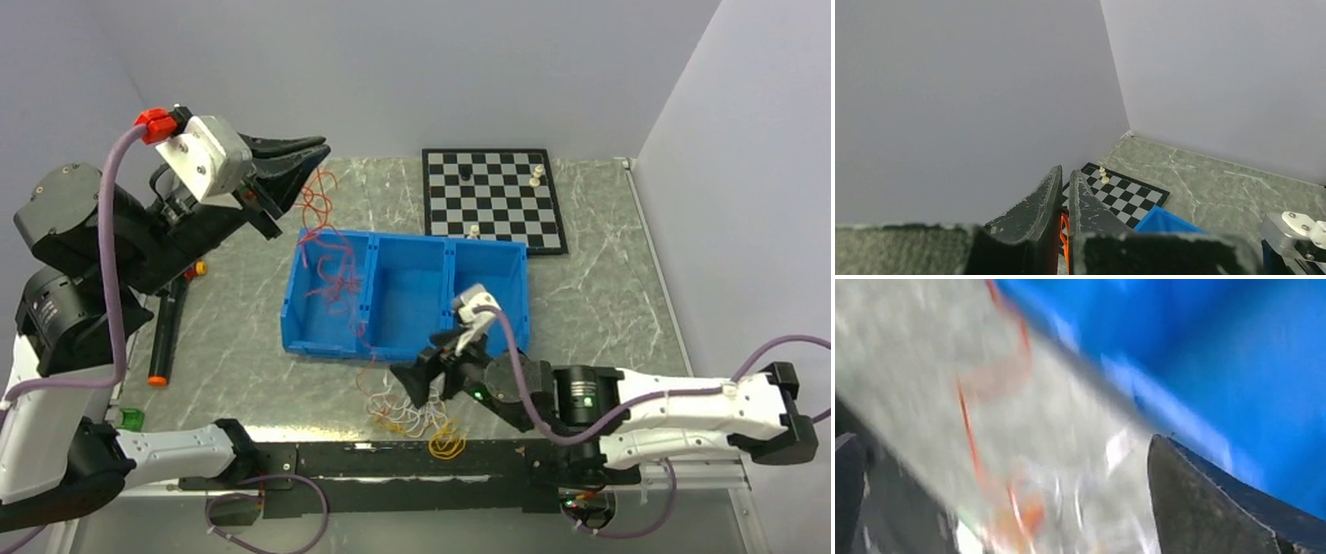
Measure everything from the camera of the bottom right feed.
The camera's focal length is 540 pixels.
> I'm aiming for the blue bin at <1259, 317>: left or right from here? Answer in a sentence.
To reach the blue bin at <1259, 317>, the hand has to go right.
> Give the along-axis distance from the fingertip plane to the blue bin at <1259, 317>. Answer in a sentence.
The gripper's remaining advance to be level with the blue bin at <1259, 317> is 21.7 centimeters.
